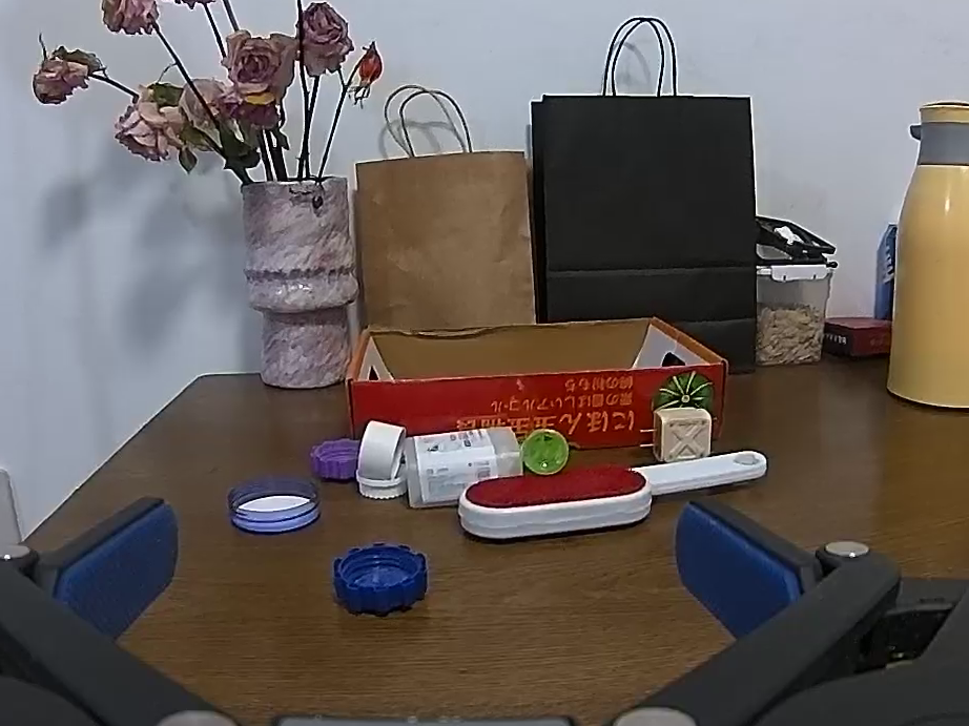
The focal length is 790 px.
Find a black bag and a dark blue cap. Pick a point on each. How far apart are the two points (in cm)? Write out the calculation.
Black bag: at (640, 185), depth: about 87.8 cm
Dark blue cap: at (377, 579), depth: about 43.3 cm
Gap across the image: about 40.7 cm
Depth gap = 87.8 - 43.3 = 44.5 cm
Distance = sqrt(gap across the image^2 + depth gap^2) = sqrt(40.7^2 + 44.5^2) = 60.3 cm
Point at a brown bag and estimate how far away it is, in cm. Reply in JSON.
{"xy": [441, 223], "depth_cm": 93.5}
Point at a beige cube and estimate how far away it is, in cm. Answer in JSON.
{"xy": [681, 427], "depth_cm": 61.9}
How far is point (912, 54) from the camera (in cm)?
94.4
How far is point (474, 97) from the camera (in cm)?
97.2
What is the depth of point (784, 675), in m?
0.067
